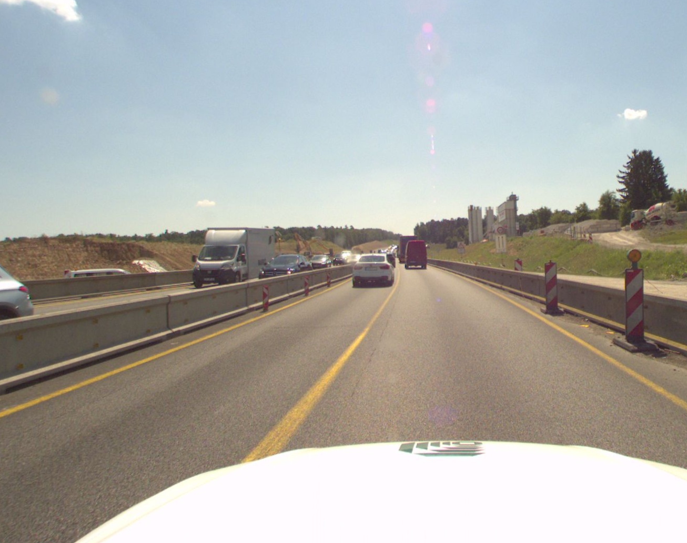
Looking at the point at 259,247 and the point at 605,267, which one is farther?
the point at 605,267

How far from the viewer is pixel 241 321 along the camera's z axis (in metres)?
12.4

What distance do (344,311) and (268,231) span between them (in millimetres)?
17489

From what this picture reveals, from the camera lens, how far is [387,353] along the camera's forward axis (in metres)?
7.92

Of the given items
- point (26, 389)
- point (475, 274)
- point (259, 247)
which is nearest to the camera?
point (26, 389)

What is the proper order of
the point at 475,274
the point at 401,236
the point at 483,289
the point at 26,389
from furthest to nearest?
1. the point at 401,236
2. the point at 475,274
3. the point at 483,289
4. the point at 26,389

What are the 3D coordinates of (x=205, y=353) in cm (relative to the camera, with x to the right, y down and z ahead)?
(-206, 126, 859)

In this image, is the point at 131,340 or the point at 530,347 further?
the point at 131,340

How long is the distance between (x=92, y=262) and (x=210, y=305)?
247 ft

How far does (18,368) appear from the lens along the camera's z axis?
6.67 m

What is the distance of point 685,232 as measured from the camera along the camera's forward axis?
5089 cm

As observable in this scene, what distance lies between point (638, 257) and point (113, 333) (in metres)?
33.6

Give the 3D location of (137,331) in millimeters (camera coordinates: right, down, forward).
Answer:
(-3257, 952, 9199)

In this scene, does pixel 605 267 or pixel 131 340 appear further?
pixel 605 267

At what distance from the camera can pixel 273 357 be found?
7993 mm

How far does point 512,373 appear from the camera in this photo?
6.17m

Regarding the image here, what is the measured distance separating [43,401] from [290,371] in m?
2.61

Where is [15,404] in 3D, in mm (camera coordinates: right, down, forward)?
(-3380, 1379, 6215)

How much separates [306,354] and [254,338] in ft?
6.91

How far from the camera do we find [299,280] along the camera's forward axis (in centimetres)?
1984

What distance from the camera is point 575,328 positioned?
30.0ft

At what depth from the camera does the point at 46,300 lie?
9.44 meters

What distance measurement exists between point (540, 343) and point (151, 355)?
615cm
